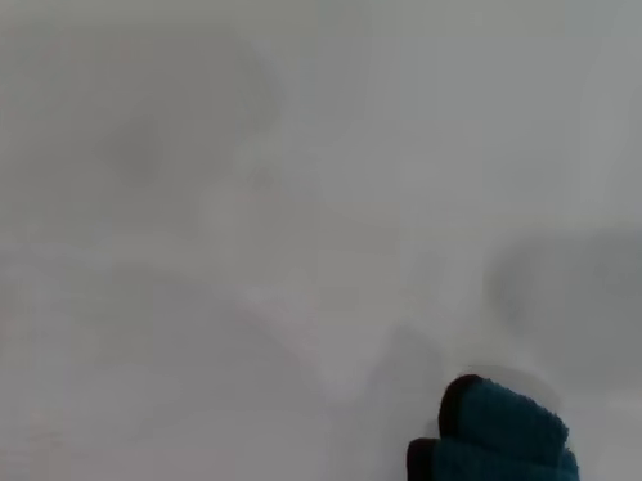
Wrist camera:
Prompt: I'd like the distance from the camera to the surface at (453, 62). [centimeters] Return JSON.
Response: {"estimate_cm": 27.9}

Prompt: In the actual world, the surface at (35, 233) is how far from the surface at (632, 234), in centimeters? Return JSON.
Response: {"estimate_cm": 20.4}

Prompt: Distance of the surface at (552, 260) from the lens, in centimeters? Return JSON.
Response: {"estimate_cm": 27.3}

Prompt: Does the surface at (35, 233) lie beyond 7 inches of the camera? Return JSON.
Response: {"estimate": true}

